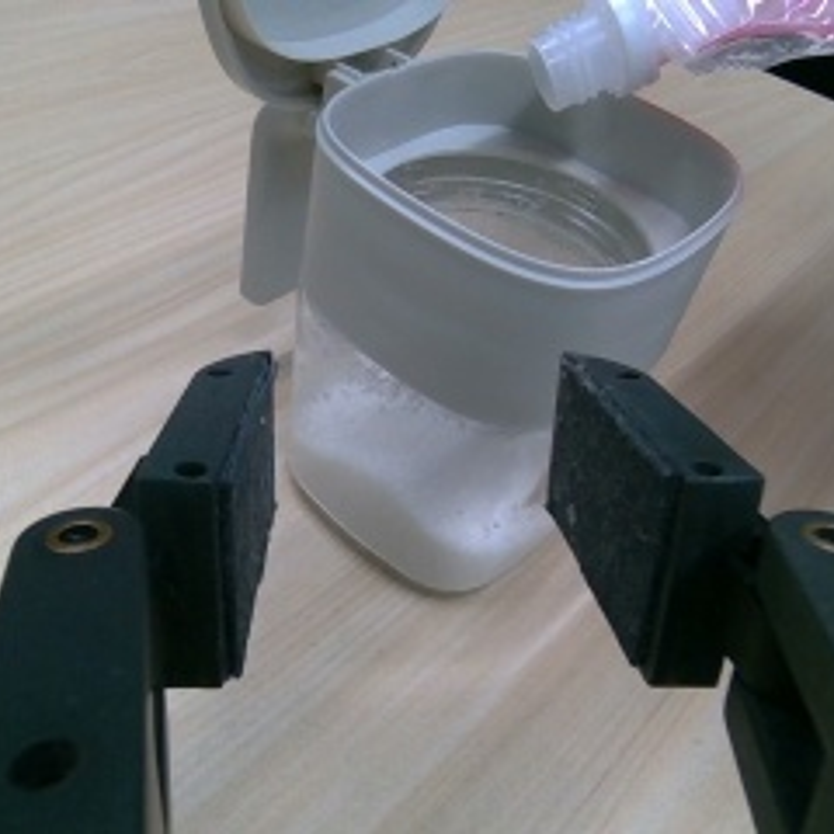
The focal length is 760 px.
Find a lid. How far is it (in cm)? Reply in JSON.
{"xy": [279, 39], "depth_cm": 15.0}
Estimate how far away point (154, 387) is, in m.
0.231
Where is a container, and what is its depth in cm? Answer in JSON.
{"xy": [509, 269], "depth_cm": 11.9}
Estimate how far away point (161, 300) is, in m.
0.258
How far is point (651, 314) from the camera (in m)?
0.130
